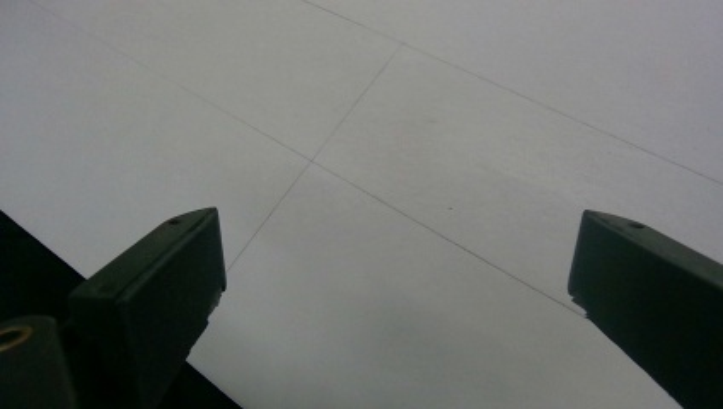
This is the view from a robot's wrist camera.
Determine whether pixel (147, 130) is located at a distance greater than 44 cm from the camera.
No

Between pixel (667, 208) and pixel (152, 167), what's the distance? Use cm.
Approx. 26 cm

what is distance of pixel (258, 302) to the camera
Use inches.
Approx. 7 in

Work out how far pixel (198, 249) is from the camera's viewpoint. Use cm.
Approx. 8 cm

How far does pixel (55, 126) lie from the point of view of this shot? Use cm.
Approx. 21 cm

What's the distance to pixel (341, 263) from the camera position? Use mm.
Approx. 174 mm

